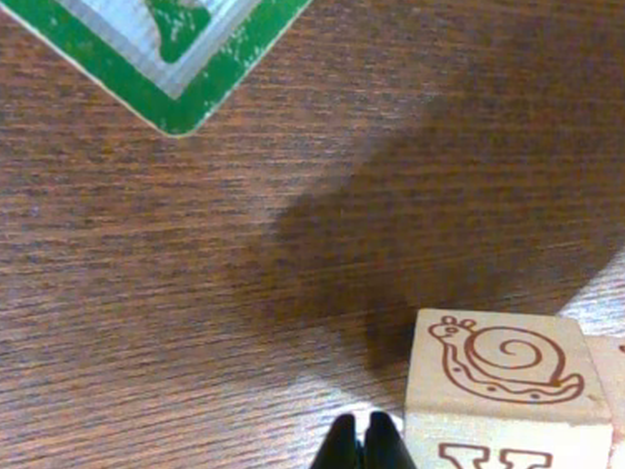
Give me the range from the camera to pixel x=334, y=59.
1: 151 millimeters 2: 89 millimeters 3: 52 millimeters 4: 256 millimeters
2
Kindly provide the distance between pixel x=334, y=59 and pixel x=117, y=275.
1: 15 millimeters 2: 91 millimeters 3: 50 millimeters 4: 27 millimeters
3
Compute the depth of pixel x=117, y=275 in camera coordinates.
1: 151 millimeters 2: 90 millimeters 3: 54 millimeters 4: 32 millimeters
2
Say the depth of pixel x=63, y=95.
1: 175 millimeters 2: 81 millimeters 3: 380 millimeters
2
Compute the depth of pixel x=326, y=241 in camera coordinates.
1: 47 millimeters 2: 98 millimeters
2
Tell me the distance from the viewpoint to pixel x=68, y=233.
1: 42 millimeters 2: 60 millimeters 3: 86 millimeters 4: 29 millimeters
3
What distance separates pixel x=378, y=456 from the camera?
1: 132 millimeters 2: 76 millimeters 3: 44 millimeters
2
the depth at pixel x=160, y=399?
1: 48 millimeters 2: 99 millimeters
2
